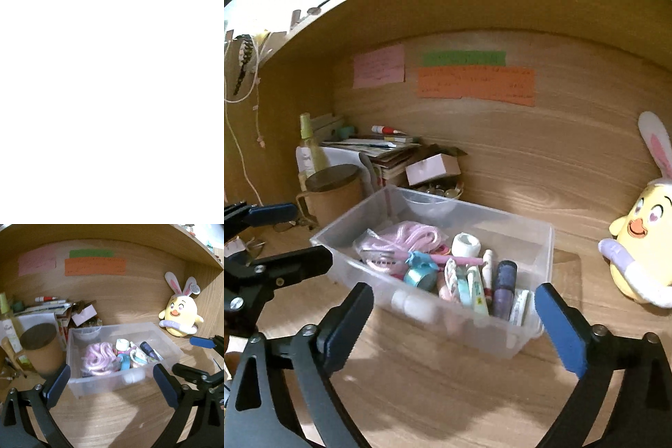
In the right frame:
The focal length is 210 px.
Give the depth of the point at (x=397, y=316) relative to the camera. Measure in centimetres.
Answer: 22.7 cm
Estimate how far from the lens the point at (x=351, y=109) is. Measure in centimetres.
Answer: 42.4 cm
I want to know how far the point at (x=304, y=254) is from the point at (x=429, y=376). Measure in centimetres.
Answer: 16.0 cm
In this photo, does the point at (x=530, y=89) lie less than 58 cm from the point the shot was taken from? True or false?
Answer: True
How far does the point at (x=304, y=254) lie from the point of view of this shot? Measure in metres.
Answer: 0.102 m
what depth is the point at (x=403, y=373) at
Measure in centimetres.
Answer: 16.9 cm
